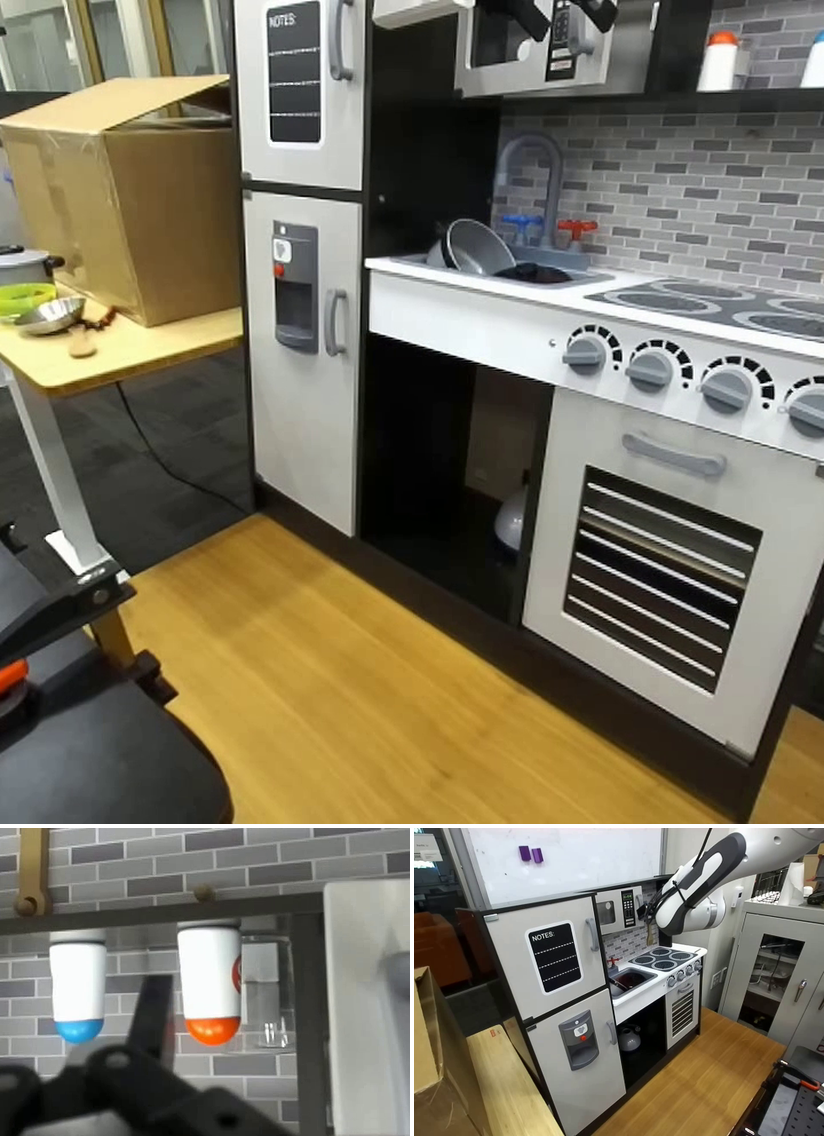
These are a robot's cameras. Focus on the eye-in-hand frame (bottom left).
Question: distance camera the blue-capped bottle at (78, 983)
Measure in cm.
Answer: 36.8 centimeters

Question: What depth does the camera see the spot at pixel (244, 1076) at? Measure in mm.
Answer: 397 millimeters

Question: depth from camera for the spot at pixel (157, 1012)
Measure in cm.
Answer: 13.7 centimeters

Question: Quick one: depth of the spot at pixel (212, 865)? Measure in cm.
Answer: 41.3 centimeters

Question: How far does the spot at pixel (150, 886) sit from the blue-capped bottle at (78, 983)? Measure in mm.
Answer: 94 millimeters

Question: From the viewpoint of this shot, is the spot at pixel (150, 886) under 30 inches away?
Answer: Yes

